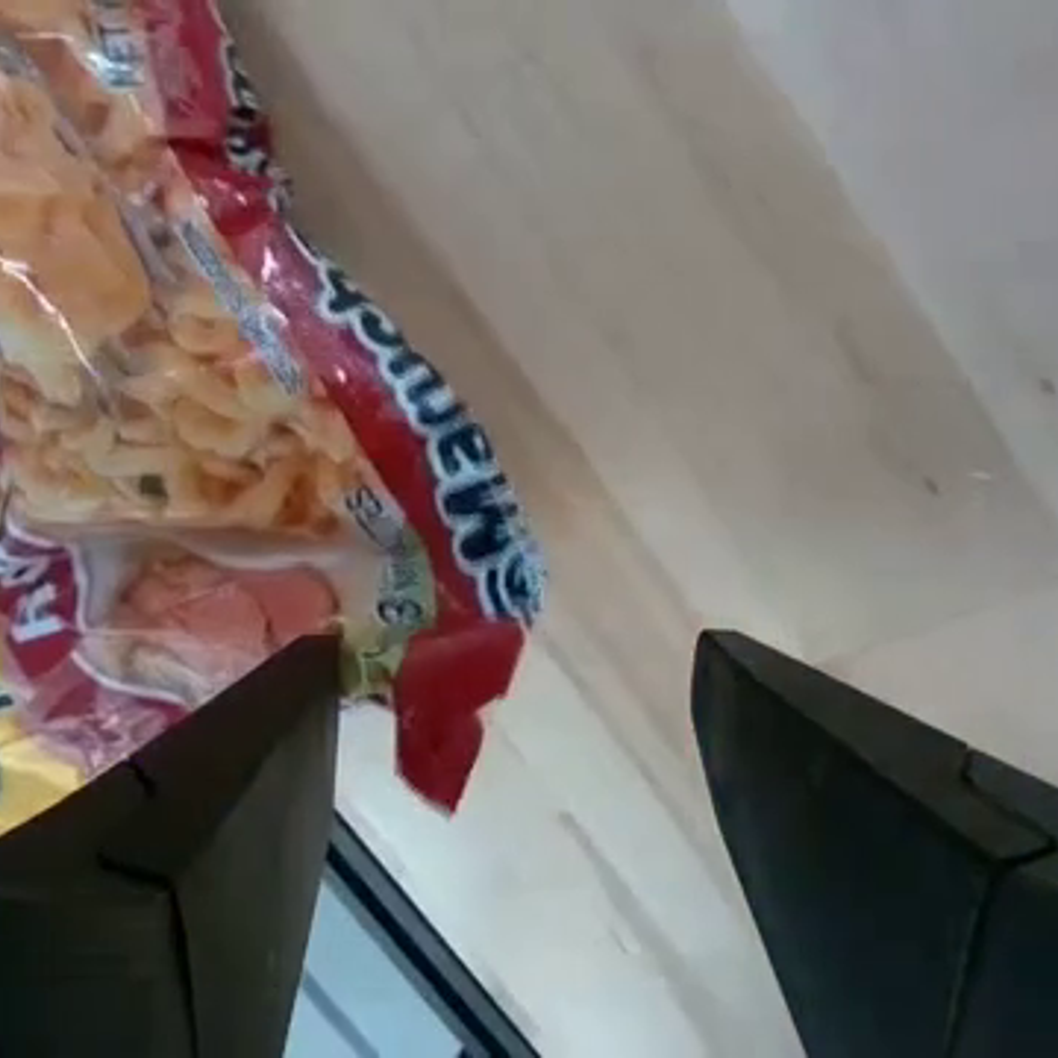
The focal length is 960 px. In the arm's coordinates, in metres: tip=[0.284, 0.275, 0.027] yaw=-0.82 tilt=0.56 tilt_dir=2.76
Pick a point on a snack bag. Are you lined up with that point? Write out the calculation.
Snack bag: pixel (160, 442)
Where the gripper would land: (641, 537)
Error right in the image ≈ -0.047 m
Error up in the image ≈ 0.022 m
Image right, in the arm's axes = (cos(yaw), sin(yaw)) = (cos(-0.82), sin(-0.82)) = (0.682, -0.731)
Image up, in the arm's axes = (-sin(yaw), cos(yaw)) = (0.731, 0.682)
Move = error right × image right + error up × image up = -0.047 × (0.682, -0.731) + 0.022 × (0.731, 0.682) = (-0.016, 0.049) m
Target = tip + move = (0.284, 0.275) + (-0.016, 0.049) = (0.268, 0.324) m
Distance to move = √((-0.016)² + 0.049²) = 0.052 m
Lined up (within 0.02 m)? 0.052 ≥ 0.02, so no
